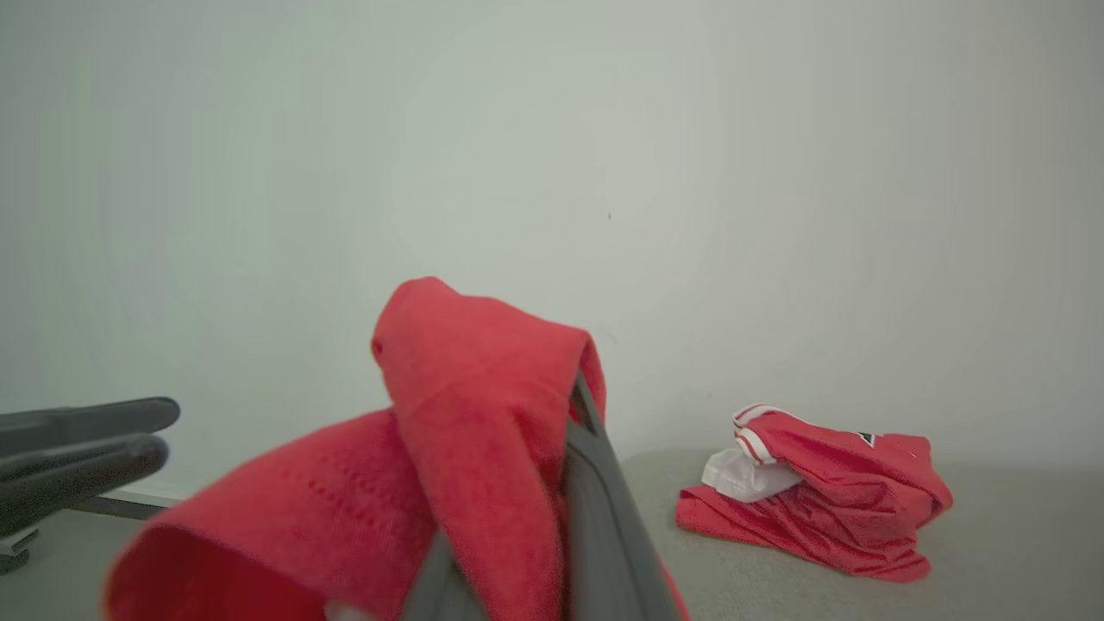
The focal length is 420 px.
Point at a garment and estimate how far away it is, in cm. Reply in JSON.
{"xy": [845, 518], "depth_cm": 30.7}
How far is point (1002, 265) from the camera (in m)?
0.55
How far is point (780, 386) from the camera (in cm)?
62.8
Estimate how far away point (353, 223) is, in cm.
56.8
